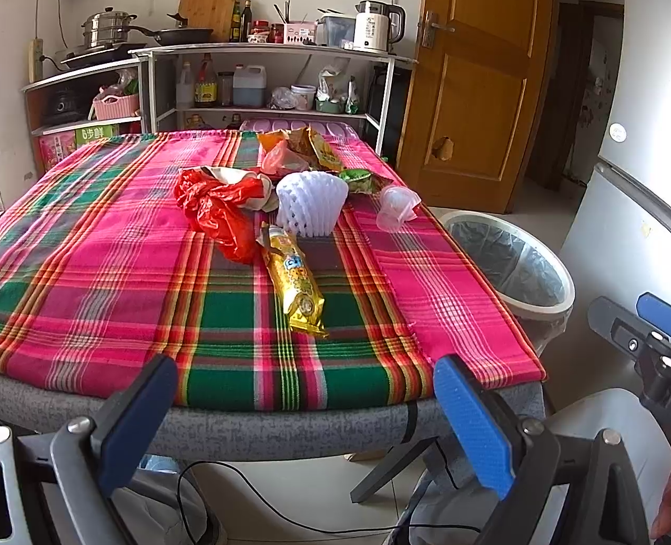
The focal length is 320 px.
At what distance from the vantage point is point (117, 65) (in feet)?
2.908

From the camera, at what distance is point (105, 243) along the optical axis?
249 millimetres

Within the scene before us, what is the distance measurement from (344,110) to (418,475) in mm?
1543

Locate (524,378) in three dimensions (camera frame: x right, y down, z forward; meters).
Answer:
(0.138, 0.077, 0.197)

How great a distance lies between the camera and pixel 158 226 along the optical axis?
0.942ft

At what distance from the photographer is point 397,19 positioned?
1.008 metres

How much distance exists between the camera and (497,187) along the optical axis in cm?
163.4

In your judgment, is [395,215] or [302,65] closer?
[395,215]

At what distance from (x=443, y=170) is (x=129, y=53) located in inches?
61.32

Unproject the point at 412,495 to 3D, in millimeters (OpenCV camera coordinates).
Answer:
(171, 459, 541)

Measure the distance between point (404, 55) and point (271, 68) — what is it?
67.7cm

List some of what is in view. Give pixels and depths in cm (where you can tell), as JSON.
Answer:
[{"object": "plaid cloth", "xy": [99, 283], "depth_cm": 21.1}, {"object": "crumpled red plastic bag", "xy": [220, 209], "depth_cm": 24.7}, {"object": "table", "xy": [256, 430], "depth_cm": 15.7}, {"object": "yellow snack wrapper", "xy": [296, 285], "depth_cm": 20.8}, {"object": "white foam fruit net", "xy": [309, 204]}, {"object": "clear plastic wrapper", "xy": [396, 206]}]

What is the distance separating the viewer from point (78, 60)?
829mm

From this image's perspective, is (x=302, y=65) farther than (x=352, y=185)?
Yes

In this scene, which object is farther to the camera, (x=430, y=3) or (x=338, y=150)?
(x=430, y=3)

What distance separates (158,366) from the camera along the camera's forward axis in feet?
0.295

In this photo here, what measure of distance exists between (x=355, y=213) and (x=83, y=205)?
1.085 feet

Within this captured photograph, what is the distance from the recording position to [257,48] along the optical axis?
1.074 m
